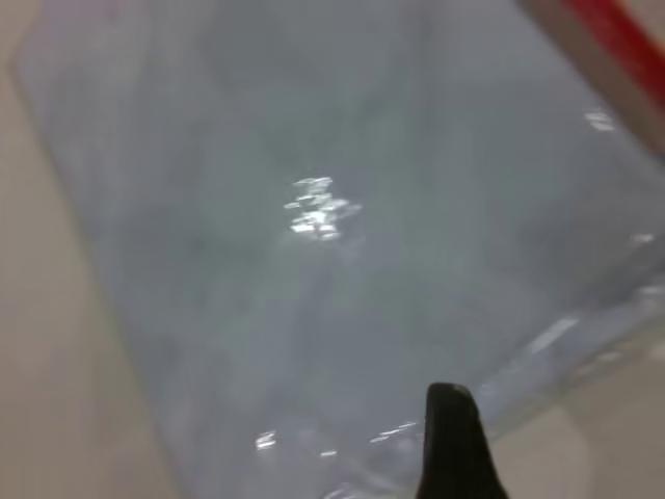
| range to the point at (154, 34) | 29.7cm |
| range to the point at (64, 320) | 33.3cm |
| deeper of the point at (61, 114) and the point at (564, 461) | the point at (61, 114) |
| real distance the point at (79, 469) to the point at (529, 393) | 24.0cm |
